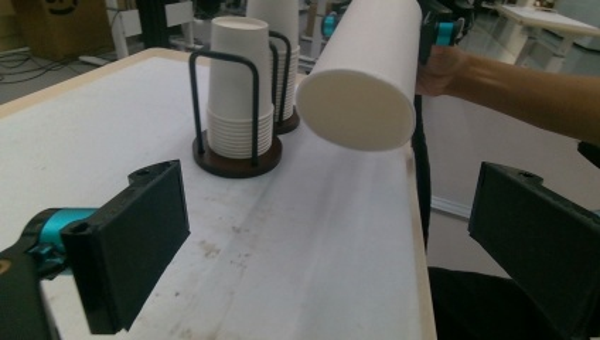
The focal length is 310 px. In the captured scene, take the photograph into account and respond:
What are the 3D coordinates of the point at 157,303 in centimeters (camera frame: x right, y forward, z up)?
(-10.1, 21.7, -9.5)

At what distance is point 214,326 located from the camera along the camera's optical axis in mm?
209

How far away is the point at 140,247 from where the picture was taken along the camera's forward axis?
2.87 inches

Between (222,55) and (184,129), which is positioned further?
(184,129)

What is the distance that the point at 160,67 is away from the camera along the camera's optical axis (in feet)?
1.890

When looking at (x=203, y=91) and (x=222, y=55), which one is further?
(x=203, y=91)

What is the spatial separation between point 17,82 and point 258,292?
8.059ft

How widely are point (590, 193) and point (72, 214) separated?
84.80 inches

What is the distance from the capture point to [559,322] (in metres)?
0.064

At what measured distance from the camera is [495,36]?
3196 mm

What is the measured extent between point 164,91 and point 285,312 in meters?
0.414

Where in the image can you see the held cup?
(364,78)

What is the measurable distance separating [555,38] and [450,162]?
6.410ft

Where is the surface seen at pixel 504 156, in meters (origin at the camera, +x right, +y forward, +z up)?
(1.191, 1.778, 0.079)

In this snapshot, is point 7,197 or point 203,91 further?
point 203,91

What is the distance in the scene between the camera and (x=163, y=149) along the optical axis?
368 mm

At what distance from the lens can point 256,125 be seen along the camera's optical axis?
318mm

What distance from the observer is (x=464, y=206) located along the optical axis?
1.359m
